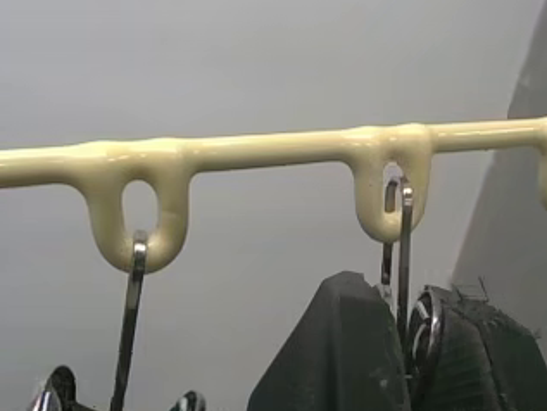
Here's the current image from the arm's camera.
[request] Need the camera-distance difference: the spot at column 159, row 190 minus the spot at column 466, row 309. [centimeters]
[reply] Around 2.8 cm.
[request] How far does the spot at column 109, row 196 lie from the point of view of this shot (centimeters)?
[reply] Around 11.3 cm.
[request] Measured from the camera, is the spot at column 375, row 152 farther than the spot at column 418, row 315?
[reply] Yes.
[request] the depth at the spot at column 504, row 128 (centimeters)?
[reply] Around 13.4 cm.
